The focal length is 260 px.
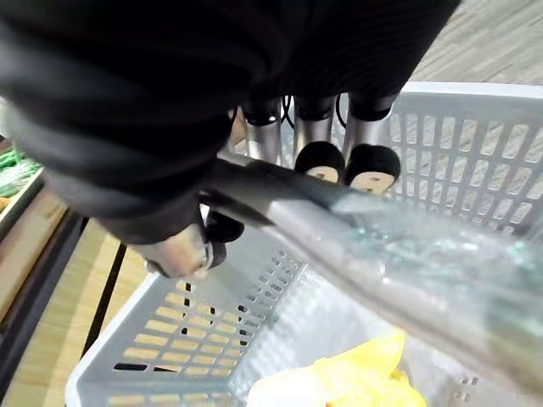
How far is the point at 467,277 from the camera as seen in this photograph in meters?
0.06

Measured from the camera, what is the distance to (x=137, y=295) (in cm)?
21.2

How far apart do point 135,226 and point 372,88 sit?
86 mm

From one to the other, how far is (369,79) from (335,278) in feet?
0.21

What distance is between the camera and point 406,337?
26.0 centimetres

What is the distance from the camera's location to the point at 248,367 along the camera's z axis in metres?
0.31

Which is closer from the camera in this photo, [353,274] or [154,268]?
[353,274]

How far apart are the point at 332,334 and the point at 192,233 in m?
0.27

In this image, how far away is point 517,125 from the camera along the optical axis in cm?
17.4

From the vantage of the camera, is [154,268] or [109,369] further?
[109,369]

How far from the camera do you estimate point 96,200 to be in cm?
6.2

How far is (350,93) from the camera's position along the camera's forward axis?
0.10 metres

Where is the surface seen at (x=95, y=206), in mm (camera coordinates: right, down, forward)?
(-42, -2, 63)

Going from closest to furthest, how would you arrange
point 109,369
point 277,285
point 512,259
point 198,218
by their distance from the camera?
point 512,259
point 198,218
point 109,369
point 277,285

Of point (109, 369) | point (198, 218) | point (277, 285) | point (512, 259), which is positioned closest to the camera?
point (512, 259)

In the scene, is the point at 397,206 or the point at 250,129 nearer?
the point at 397,206

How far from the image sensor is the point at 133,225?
7.0 cm

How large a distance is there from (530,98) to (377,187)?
0.457 ft

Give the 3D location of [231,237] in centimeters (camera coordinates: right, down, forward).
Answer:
(-1.7, 1.2, 12.4)

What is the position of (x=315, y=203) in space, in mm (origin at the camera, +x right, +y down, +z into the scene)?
(15, -3, 79)

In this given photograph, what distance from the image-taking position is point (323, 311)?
318 mm

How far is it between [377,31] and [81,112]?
0.223 ft

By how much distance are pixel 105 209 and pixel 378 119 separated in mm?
104
